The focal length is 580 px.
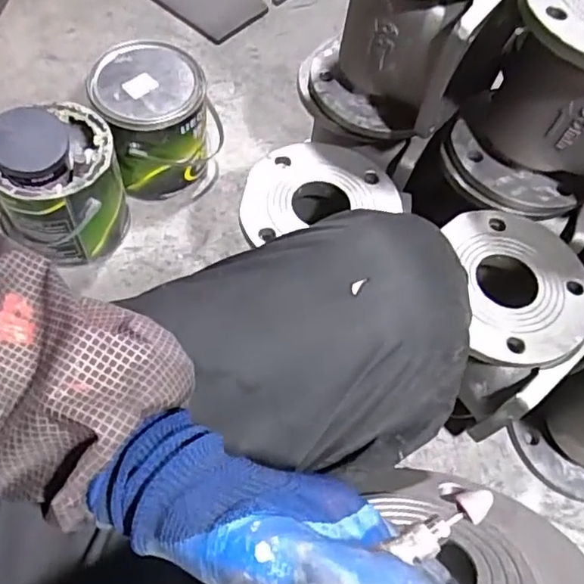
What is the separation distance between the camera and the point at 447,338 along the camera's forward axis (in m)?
0.308

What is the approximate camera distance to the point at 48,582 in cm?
29.1

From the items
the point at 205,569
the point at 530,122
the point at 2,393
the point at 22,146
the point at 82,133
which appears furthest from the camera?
the point at 82,133

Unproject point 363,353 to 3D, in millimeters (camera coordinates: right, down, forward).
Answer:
(35, 31, 290)

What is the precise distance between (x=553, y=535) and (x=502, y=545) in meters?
0.029

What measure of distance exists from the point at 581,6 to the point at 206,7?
0.706m

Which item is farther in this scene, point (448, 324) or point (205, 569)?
point (448, 324)

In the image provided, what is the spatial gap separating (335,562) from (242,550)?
33mm

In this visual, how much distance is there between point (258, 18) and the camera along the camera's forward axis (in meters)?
1.037

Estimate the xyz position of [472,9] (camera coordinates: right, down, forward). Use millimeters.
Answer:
(159, -251, 526)

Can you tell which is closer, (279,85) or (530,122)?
(530,122)

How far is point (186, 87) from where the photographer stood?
737 mm

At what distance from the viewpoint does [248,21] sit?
1034mm

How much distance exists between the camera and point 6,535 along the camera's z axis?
11.04 inches

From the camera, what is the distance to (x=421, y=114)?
618mm

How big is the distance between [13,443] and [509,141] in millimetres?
571

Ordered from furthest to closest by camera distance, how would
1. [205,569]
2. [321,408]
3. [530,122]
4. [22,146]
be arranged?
[22,146] > [530,122] > [321,408] > [205,569]

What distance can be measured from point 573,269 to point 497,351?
129 mm

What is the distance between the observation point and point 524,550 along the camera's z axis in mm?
305

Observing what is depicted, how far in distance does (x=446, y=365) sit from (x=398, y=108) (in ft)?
1.413

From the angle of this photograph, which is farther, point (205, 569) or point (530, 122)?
point (530, 122)

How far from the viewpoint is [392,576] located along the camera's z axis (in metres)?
0.202

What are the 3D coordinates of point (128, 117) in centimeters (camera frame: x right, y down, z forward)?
(-20.8, -22.0, 71.6)
